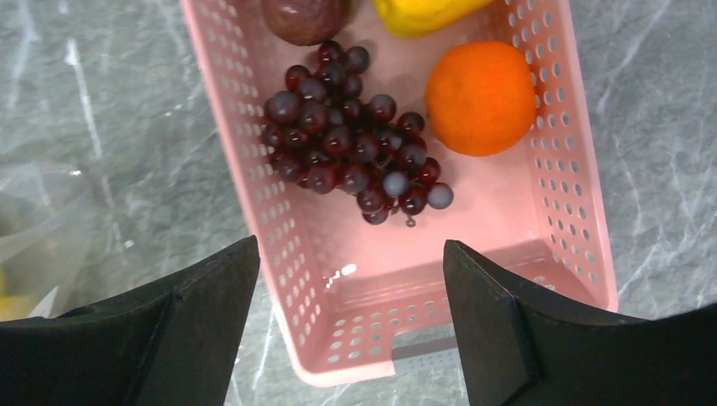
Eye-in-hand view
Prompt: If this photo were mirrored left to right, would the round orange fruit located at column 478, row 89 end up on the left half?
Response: yes

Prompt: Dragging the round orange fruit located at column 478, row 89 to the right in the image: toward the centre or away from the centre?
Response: away from the centre

